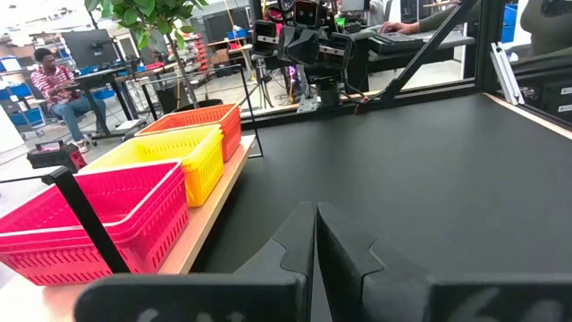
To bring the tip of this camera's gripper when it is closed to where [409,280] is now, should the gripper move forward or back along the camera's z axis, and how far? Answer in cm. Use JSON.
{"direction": "back", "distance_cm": 6.8}

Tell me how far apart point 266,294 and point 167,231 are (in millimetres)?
289

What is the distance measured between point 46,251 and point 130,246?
0.091m

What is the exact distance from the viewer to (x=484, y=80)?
0.612 metres

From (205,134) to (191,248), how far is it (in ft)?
0.714

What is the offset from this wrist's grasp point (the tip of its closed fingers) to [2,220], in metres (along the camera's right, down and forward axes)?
(-0.286, 0.035, 0.167)

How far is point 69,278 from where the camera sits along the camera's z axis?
0.282 meters

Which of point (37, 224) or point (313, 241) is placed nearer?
point (313, 241)

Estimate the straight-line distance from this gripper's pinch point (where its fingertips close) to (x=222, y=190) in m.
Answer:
0.305

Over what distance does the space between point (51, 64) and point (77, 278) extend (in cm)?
401.1

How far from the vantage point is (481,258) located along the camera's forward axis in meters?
0.266

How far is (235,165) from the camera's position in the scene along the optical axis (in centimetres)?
45.6

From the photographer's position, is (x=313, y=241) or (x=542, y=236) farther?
(x=542, y=236)

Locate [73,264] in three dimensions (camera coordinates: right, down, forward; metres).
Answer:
(-0.202, 0.094, 0.269)

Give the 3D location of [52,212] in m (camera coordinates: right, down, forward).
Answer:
(-0.265, 0.054, 0.321)

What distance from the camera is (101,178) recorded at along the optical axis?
0.377 meters

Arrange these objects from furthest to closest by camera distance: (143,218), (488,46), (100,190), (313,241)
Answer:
(488,46) → (100,190) → (143,218) → (313,241)

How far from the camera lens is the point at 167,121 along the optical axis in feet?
1.885

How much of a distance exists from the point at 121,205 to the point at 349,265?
1.344ft

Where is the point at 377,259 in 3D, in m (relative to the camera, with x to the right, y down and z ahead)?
(0.020, 0.021, 0.063)

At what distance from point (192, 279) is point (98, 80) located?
12.985ft

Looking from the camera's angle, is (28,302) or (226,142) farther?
(226,142)

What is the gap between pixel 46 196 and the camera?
31.4 centimetres

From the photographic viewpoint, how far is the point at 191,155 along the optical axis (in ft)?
1.153

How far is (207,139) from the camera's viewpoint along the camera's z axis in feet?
1.292

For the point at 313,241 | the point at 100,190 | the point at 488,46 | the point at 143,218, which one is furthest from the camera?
the point at 488,46

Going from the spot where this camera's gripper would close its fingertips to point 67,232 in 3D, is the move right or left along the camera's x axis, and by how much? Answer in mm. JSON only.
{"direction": "left", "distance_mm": 200}
